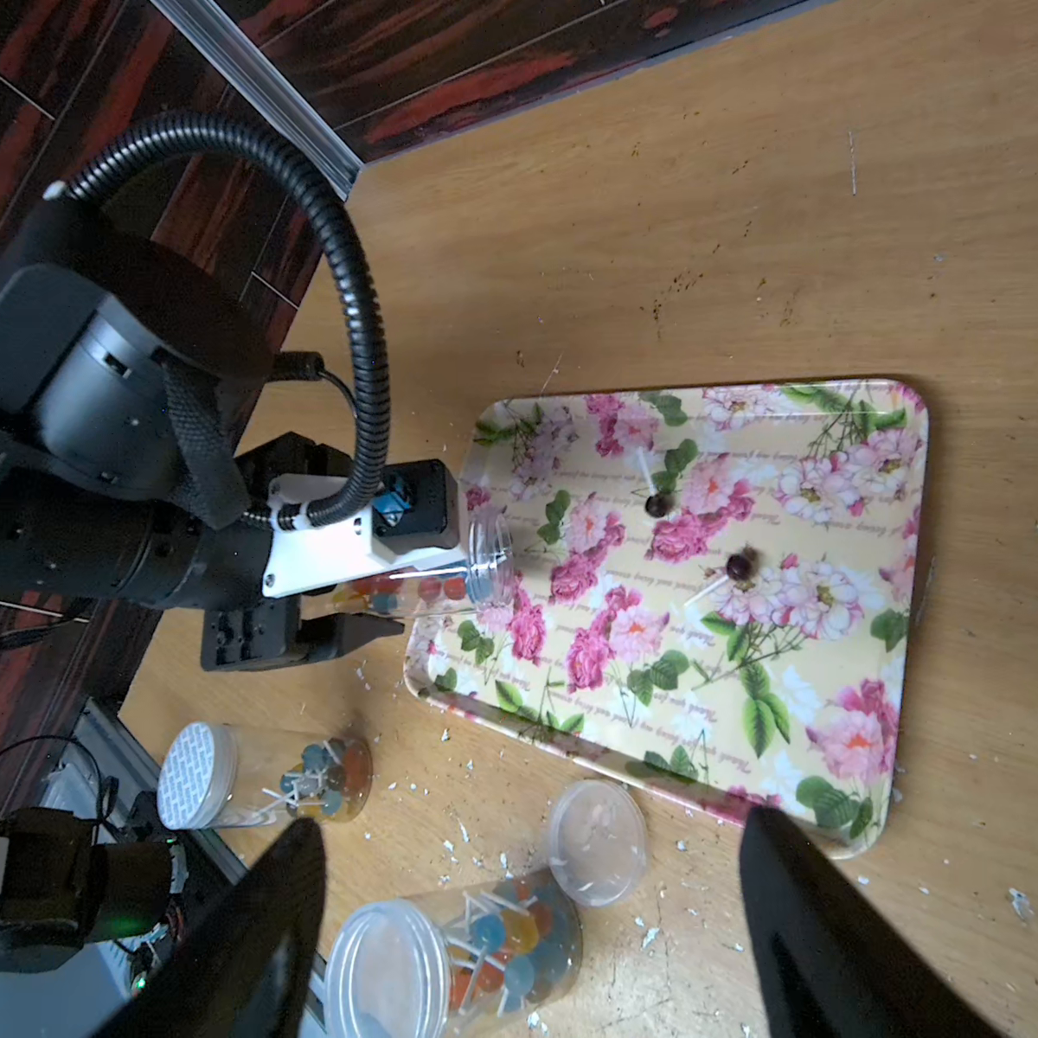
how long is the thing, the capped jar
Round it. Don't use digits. Five inches.
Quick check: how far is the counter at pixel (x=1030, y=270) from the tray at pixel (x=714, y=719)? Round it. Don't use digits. Ten inches.
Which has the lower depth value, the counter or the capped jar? The counter.
